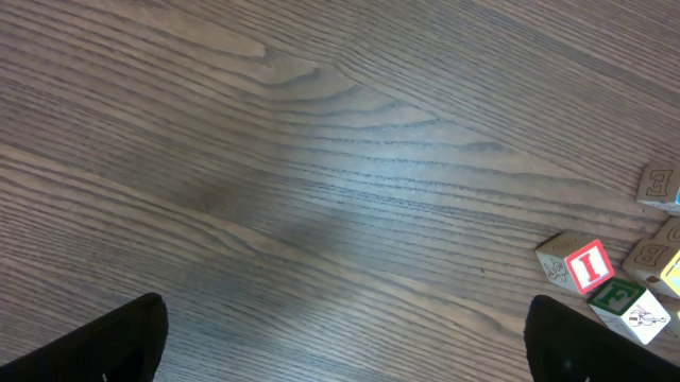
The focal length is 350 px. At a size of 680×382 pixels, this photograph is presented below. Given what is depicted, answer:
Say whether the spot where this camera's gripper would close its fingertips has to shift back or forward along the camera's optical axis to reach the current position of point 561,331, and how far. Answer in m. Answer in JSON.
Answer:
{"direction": "back", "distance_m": 0.017}

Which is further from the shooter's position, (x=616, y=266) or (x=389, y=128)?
(x=616, y=266)

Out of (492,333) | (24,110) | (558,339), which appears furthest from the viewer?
(492,333)

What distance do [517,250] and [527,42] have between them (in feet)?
0.522

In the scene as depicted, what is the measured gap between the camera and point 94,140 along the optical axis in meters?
0.225

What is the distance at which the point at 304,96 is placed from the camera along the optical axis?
0.241 meters

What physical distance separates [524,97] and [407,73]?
9.3cm

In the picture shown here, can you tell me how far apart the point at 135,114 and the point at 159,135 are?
0.82 inches

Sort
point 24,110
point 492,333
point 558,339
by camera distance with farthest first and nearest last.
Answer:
point 492,333 > point 24,110 > point 558,339

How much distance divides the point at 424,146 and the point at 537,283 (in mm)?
140

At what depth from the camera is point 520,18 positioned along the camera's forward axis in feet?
0.851

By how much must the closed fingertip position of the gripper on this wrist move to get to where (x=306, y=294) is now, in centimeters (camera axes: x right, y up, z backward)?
(-2.4, -3.9, -14.9)

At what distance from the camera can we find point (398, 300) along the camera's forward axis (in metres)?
0.253

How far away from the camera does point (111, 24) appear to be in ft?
0.736

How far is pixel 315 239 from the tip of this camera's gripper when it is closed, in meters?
0.150

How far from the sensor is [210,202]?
0.235m

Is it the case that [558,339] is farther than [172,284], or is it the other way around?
[172,284]

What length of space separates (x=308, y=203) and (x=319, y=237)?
0.025 m

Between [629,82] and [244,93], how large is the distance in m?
0.298

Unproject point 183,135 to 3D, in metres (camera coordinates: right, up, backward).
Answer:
(-0.106, 0.038, -0.232)

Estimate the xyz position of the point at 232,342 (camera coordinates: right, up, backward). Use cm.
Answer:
(-7.6, -10.5, -23.9)

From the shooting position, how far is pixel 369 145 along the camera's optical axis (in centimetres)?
24.7

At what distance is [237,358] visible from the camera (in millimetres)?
240

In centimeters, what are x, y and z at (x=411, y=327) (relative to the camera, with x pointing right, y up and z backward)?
(5.2, -10.0, -25.5)

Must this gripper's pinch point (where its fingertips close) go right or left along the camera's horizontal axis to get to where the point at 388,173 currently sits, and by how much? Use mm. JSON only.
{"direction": "right", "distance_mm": 35}

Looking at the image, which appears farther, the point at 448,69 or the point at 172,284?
the point at 448,69

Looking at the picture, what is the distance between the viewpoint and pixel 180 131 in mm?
231
